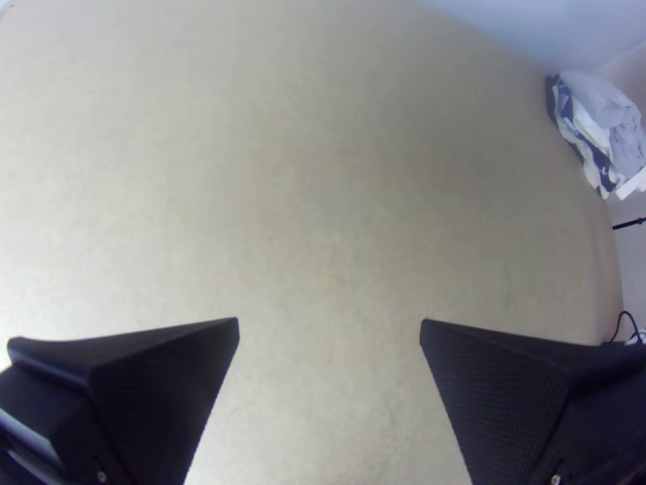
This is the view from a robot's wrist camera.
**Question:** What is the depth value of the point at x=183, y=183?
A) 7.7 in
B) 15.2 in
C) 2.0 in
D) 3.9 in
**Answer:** A

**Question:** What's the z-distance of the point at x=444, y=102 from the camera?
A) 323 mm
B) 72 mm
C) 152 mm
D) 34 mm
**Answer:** A

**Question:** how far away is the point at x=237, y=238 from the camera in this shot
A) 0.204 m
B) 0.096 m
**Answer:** A

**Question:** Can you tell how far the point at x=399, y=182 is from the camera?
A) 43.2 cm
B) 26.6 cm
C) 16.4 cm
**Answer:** B

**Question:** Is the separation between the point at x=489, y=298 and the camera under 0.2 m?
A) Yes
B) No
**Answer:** B

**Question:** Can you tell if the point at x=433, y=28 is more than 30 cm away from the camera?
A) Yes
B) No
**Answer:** A

